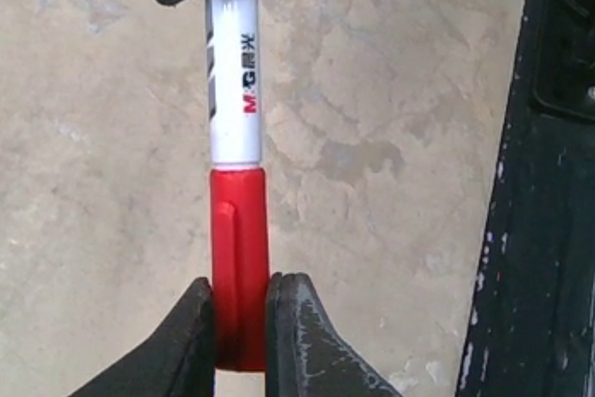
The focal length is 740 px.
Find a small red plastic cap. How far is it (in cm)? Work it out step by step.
Position in the image: (236, 185)
Edge pixels: (239, 171), (243, 369)
Span in pixels = √((243 - 239)² + (369 - 171)²) = 198 px
True span ≈ 3.5 cm
Distance = focal length · true span / span in pixels = 740 · 3.5 / 198 = 13.1 cm
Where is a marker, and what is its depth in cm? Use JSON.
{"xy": [231, 5], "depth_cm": 13.5}
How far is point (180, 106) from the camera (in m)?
0.415
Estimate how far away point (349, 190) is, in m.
0.399
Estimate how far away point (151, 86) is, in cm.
41.9
